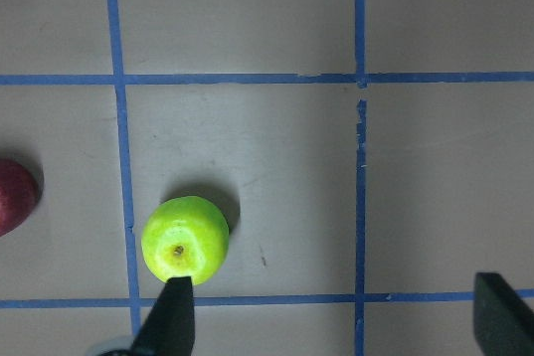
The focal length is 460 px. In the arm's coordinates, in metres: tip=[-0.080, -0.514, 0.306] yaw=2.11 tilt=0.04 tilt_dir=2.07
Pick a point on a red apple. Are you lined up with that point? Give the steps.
Red apple: at (6, 189)
Where the gripper would land: (298, 140)
Offset right in the image ~ -0.272 m
Offset up in the image ~ -0.033 m
Image right, in the arm's axes = (cos(yaw), sin(yaw)) = (cos(2.11), sin(2.11)) = (-0.513, 0.858)
Image up, in the arm's axes = (-sin(yaw), cos(yaw)) = (-0.858, -0.513)
Move = offset right * image right + offset up * image up = -0.272 * (-0.513, 0.858) + (-0.033) * (-0.858, -0.513) = (0.168, -0.216) m
Target = tip + move = (-0.080, -0.514) + (0.168, -0.216) = (0.088, -0.730) m
Length of the move = sqrt(0.168**2 + (-0.216)**2) = 0.274 m
Lined up (within 0.02 m)? 0.274 >= 0.02, so no
